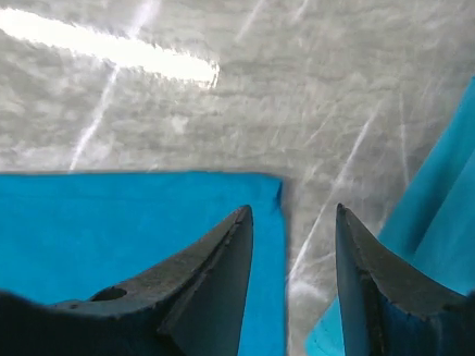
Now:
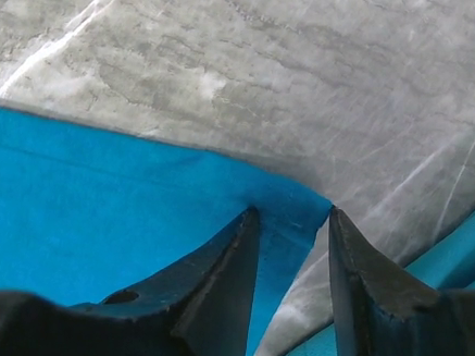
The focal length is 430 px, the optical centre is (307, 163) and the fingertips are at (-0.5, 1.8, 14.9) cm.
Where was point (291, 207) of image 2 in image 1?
[264, 194]
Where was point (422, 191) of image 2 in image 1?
[373, 156]
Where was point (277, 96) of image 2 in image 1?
[223, 117]
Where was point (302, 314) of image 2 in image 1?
[316, 288]
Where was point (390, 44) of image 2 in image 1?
[287, 54]
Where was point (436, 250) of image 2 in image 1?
[403, 203]
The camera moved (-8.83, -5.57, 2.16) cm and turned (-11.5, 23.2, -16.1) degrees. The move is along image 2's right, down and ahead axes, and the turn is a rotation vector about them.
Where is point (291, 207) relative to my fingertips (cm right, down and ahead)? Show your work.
Match in image 1: (264, 194)
Lens distortion: small
Corrected for the turn = (264, 194) rotated by (11.5, -23.2, 16.1) degrees = (75, 63)
Parallax in x = 75 − 291 = -216 px
Pixels from centre = 75 − 307 = -232 px
Depth = (focal length × move right − pixels from centre × move ahead) ÷ parallax = (430 × (-8.83) − (-232) × 2.16) ÷ (-216) = (-3796.9 − (-501.12)) ÷ (-216) = -3295.78 ÷ (-216) = 15.3 cm
Right of the camera = (x − centre x) × depth ÷ focal length = (291 − 307) × 15.3 ÷ 430 = -0.6 cm
Down from the camera = (y − centre y) × depth ÷ focal length = (207 − 163) × 15.3 ÷ 430 = 1.6 cm
From the fingertips = (right, down, depth) − fingertips = (-0.6, 1.6, 15.3) − (-0.5, 1.8, 14.9) = (-0.1, -0.2, 0.4) cm
Is that point where the fingertips would close? yes
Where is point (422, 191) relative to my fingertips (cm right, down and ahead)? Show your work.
Match in image 1: (373, 156)
Lens distortion: small
Corrected for the turn = (373, 156) rotated by (11.5, -23.2, 16.1) degrees = (209, 61)
Parallax in x = 209 − 422 = -213 px
Pixels from centre = 209 − 307 = -98 px
Depth = (focal length × move right − pixels from centre × move ahead) ÷ parallax = (430 × (-8.83) − (-98) × 2.16) ÷ (-213) = (-3796.9 − (-211.68)) ÷ (-213) = -3585.22 ÷ (-213) = 16.8 cm
Right of the camera = (x − centre x) × depth ÷ focal length = (422 − 307) × 16.8 ÷ 430 = 4.5 cm
Down from the camera = (y − centre y) × depth ÷ focal length = (191 − 163) × 16.8 ÷ 430 = 1.1 cm
From the fingertips = (right, down, depth) − fingertips = (4.5, 1.1, 16.8) − (-0.5, 1.8, 14.9) = (5.0, -0.7, 1.9) cm
Is that point where the fingertips would close? no
